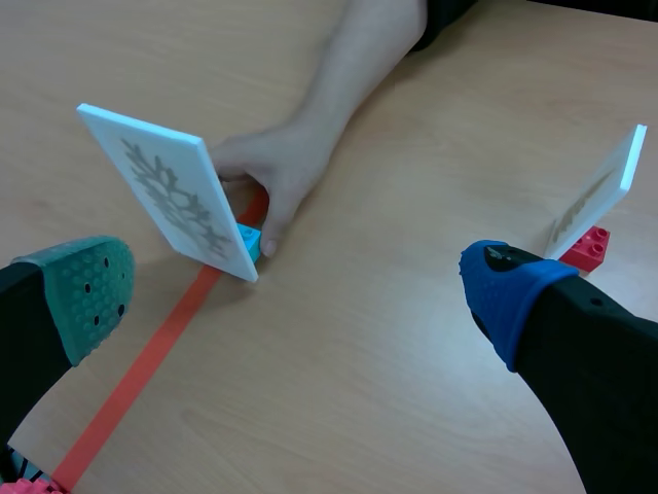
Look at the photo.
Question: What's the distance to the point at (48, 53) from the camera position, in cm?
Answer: It's roughly 56 cm from the lens.

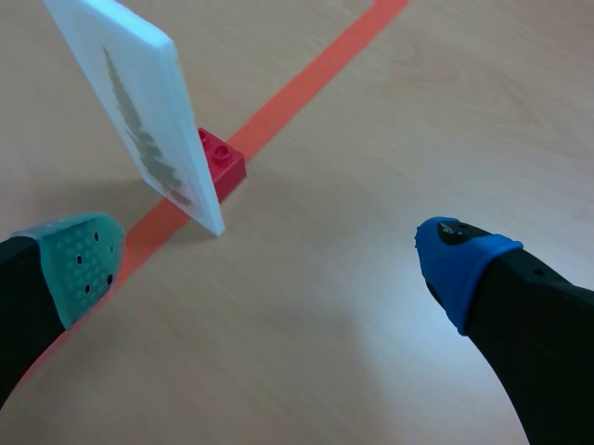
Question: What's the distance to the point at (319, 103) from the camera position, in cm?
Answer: It's roughly 23 cm from the lens.

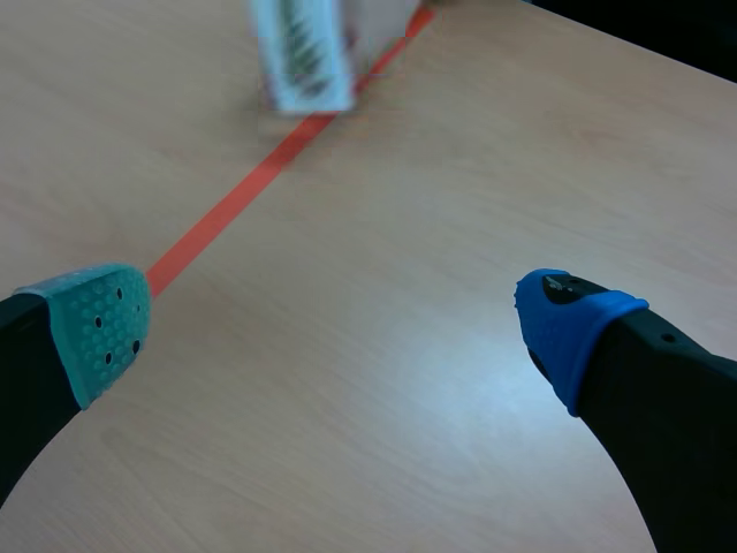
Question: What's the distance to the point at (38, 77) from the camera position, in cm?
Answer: It's roughly 41 cm from the lens.

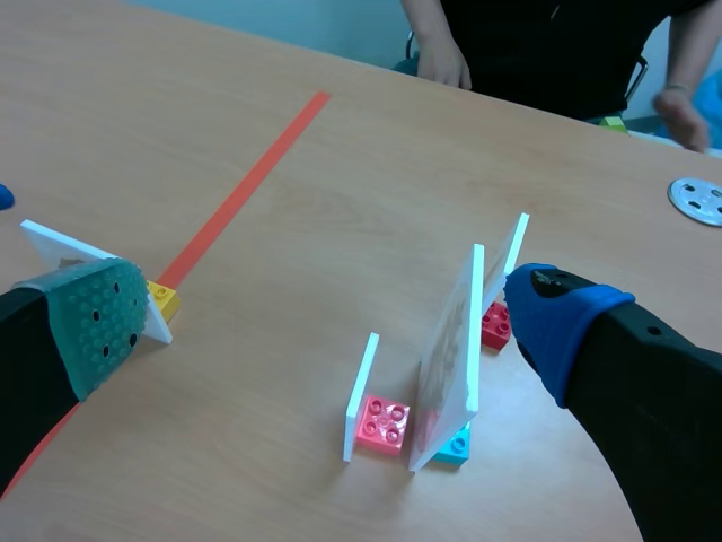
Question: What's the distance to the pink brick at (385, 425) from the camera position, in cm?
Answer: It's roughly 31 cm from the lens.

